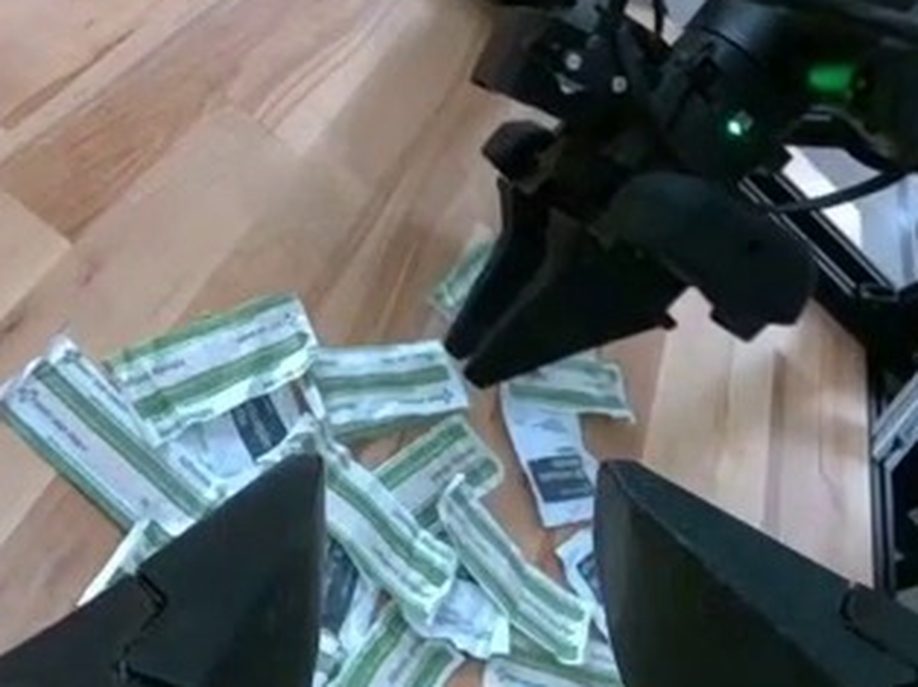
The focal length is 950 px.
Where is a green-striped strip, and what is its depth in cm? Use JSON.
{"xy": [86, 407], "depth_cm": 31.0}
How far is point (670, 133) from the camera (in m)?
0.346
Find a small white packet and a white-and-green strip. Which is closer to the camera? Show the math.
Small white packet: at (559, 463), depth ~ 43.1 cm
White-and-green strip: at (545, 609), depth ~ 38.3 cm
Compare the depths: 38.3 < 43.1
Closer: white-and-green strip
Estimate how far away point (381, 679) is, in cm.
32.5
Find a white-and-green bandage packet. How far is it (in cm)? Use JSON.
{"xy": [241, 349], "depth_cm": 35.6}
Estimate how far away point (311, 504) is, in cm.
9.4
